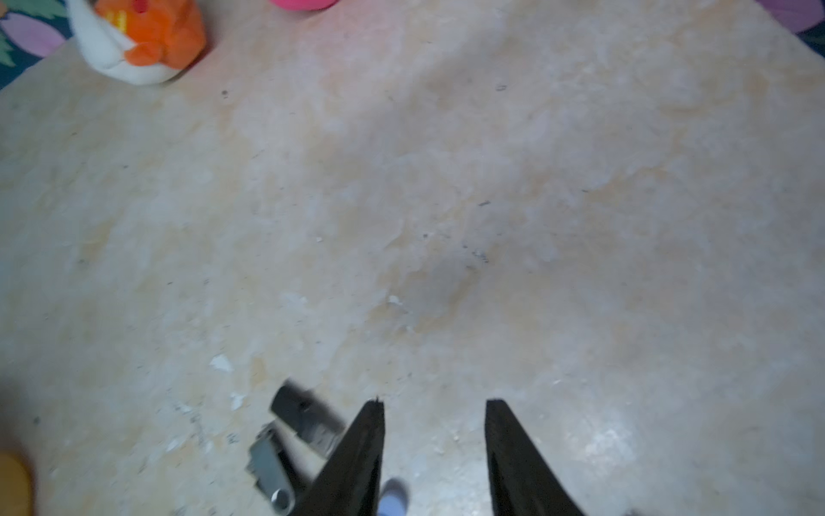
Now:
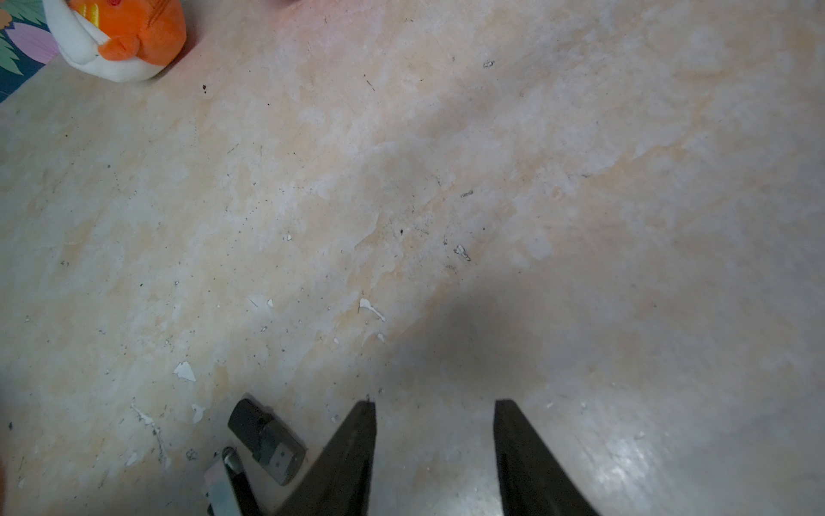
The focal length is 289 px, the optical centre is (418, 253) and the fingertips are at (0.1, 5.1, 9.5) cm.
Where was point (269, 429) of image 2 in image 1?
[309, 412]
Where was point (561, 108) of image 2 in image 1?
[564, 131]
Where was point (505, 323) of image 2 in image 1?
[519, 314]
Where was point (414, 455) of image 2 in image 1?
[442, 427]
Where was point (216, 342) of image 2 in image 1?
[252, 335]
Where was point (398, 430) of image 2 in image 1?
[426, 408]
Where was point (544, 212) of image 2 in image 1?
[550, 221]
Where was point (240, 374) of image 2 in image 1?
[277, 364]
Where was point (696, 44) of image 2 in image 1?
[675, 82]
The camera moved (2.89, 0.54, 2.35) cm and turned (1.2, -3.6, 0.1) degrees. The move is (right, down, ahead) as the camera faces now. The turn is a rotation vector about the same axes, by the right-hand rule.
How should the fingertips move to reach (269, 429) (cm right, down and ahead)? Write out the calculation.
In image 1: (309, 412)
Lens distortion: small
Corrected for the turn = (309, 412) rotated by (-1.2, 3.6, -0.1) degrees = (328, 417)
Disparity in x = 328 - 269 = 59 px
Pixels from centre = 328 - 418 = -90 px
Depth = (focal length · move right - pixels from centre · move ahead) / disparity = (289 · 2.89 - (-90) · 2.35) / 59 = (835.21 - (-211.5)) / 59 = 1046.71 / 59 = 17.7 cm
Right of the camera ≈ -9.2 cm
Down from the camera ≈ 10.0 cm
Offset = (right, down, depth) - fingertips = (-9.2, 10.0, 17.7) - (0.1, 5.1, 9.5) = (-9.3, 4.9, 8.2) cm
Is that point where the fingertips would close? no
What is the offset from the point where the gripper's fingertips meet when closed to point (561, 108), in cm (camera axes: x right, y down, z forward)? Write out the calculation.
In image 1: (564, 131)
Lens distortion: small
Corrected for the turn = (564, 131) rotated by (-1.2, 3.6, -0.1) degrees = (586, 134)
Disparity in y = 134 - 108 = 26 px
Pixels from centre = 134 - 253 = -119 px
Depth = (focal length · move down - pixels from centre · move ahead) / disparity = (289 · 0.54 - (-119) · 2.35) / 26 = (156.06 - (-279.65)) / 26 = 435.71 / 26 = 16.8 cm
Right of the camera ≈ 8.3 cm
Down from the camera ≈ -7.9 cm
Offset = (right, down, depth) - fingertips = (8.3, -7.9, 16.8) - (0.1, 5.1, 9.5) = (8.2, -13.0, 7.3) cm
Is that point where the fingertips would close? no
